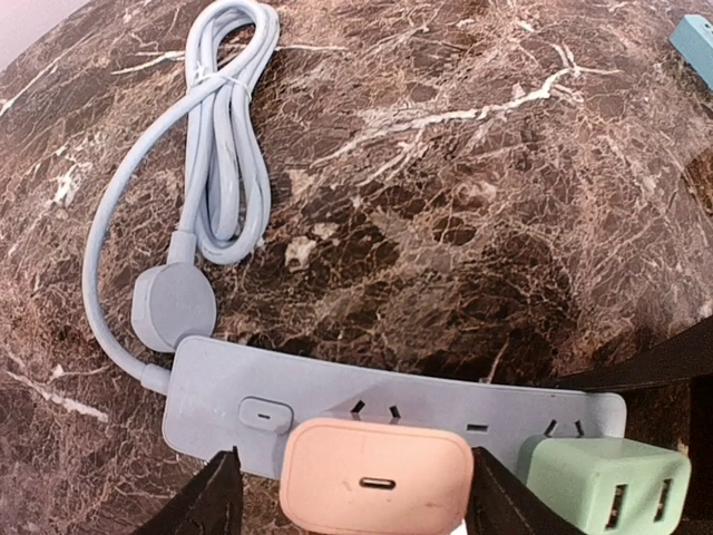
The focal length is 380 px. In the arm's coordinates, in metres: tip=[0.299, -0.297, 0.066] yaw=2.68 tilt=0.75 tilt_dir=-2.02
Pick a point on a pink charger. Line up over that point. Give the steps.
Pink charger: at (358, 478)
Going straight down, the gripper lands at: (356, 471)
Error right in the image ≈ 0.001 m
Error up in the image ≈ 0.003 m
Image right, in the arm's axes = (cos(yaw), sin(yaw)) = (cos(2.68), sin(2.68)) = (-0.895, 0.445)
Image up, in the arm's axes = (-sin(yaw), cos(yaw)) = (-0.445, -0.895)
Move = error right * image right + error up * image up = 0.001 * (-0.895, 0.445) + 0.003 * (-0.445, -0.895) = (-0.002, -0.002) m
Goal = tip + move = (0.299, -0.297) + (-0.002, -0.002) = (0.297, -0.299) m
Distance to move = sqrt((-0.002)^2 + (-0.002)^2) = 0.003 m
Lined up already (within 0.02 m)? 0.003 < 0.02, so yes
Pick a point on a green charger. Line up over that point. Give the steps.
Green charger: at (609, 485)
Going straight down, the gripper lands at: (356, 471)
Error right in the image ≈ 0.062 m
Error up in the image ≈ -0.007 m
Image right, in the arm's axes = (cos(yaw), sin(yaw)) = (cos(2.68), sin(2.68)) = (-0.895, 0.445)
Image up, in the arm's axes = (-sin(yaw), cos(yaw)) = (-0.445, -0.895)
Move = error right * image right + error up * image up = 0.062 * (-0.895, 0.445) + (-0.007) * (-0.445, -0.895) = (-0.052, 0.034) m
Goal = tip + move = (0.299, -0.297) + (-0.052, 0.034) = (0.247, -0.263) m
Distance to move = sqrt((-0.052)^2 + 0.034^2) = 0.062 m
Lined up already (within 0.02 m)? 0.062 >= 0.02, so no
